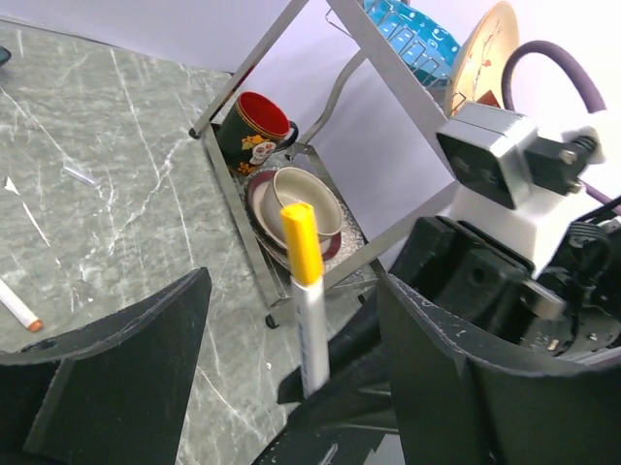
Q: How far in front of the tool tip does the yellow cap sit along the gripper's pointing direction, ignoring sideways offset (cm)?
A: 1.2 cm
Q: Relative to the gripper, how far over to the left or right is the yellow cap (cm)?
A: right 0.2 cm
